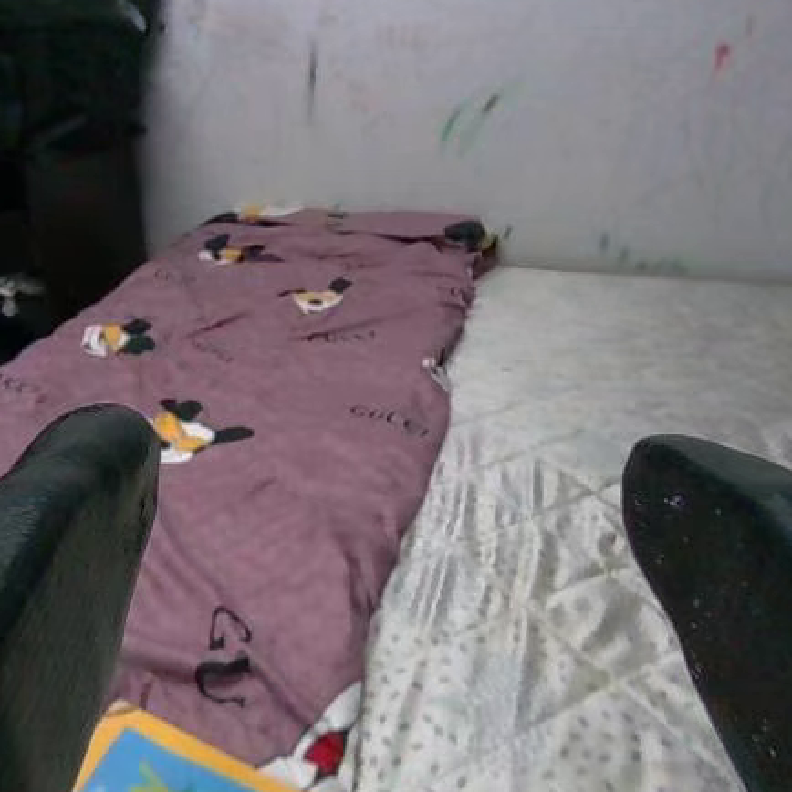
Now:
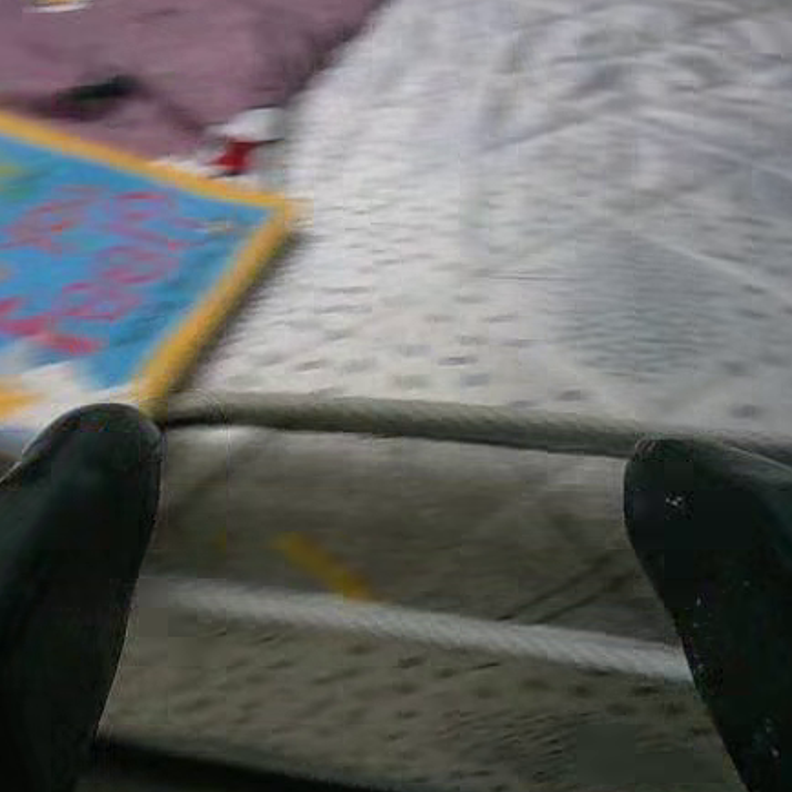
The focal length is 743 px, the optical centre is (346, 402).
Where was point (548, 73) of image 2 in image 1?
[575, 598]
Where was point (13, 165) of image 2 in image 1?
[165, 785]
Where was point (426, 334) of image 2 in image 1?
out of view
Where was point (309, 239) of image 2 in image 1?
out of view
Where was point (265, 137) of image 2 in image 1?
[349, 720]
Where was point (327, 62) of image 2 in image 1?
[394, 564]
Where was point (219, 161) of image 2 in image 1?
[315, 755]
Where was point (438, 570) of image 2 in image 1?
out of view
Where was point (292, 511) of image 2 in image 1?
out of view
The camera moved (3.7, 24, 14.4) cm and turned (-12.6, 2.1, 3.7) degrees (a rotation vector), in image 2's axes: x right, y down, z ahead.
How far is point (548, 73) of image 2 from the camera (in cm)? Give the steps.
Match in image 1: (575, 598)
Lens distortion: small
With the camera's turn undone = (575, 598) rotated by (12.6, -2.1, -3.7) degrees = (545, 416)
Parallax in y = 416 − 73 = 343 px
Pixels from centre = 416 − 402 = 14 px
Depth = (focal length × move down − pixels from centre × move ahead) / parallax = (743 × 24 − 14 × 14.4) / 343 = (17832 − 201.6) / 343 = 17630.4 / 343 = 51.4 cm
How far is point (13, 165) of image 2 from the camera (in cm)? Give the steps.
Match in image 1: (165, 785)
Lens distortion: small
With the camera's turn undone = (165, 785) rotated by (12.6, -2.1, -3.7) degrees = (170, 609)
Parallax in y = 609 − 165 = 444 px
Pixels from centre = 609 − 402 = 207 px
Depth = (focal length × move down − pixels from centre × move ahead) / parallax = (743 × 24 − 207 × 14.4) / 444 = (17832 − 2980.8) / 444 = 14851.2 / 444 = 33.4 cm
